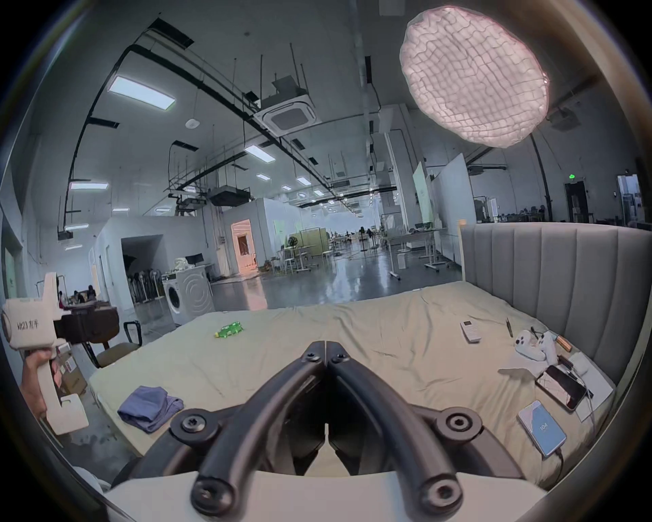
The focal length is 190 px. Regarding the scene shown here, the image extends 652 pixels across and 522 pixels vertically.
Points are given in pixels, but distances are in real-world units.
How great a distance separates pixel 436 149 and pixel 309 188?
5363mm

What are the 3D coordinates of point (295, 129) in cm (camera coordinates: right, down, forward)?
(-64.0, -273.9, 340.0)

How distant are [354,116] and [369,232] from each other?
432.0 cm

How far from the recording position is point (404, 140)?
5224 millimetres

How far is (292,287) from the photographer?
421.2 centimetres

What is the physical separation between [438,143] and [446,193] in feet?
15.16

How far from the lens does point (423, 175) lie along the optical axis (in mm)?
3443

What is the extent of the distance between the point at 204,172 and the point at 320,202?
4351mm

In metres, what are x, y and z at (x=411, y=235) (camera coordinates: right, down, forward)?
(1.466, -0.440, 3.091)

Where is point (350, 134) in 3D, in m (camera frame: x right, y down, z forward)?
(0.954, -4.921, 6.397)

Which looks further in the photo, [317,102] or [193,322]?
[317,102]

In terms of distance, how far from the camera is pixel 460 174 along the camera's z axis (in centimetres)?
222.2

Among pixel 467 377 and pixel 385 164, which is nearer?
pixel 467 377

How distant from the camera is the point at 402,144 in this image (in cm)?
527.3

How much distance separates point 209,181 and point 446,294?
863.5 centimetres

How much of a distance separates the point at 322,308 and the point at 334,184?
7139 mm

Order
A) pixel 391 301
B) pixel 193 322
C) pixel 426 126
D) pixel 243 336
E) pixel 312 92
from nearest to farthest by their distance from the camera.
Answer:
pixel 243 336
pixel 391 301
pixel 193 322
pixel 312 92
pixel 426 126

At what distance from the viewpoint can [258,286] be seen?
4.97m

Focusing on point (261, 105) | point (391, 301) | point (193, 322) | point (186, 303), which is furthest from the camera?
point (261, 105)

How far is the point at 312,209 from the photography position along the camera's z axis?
737.9 centimetres

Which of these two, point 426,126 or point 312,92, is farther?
point 426,126

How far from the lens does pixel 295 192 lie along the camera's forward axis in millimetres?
7680

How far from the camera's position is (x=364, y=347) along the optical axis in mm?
649
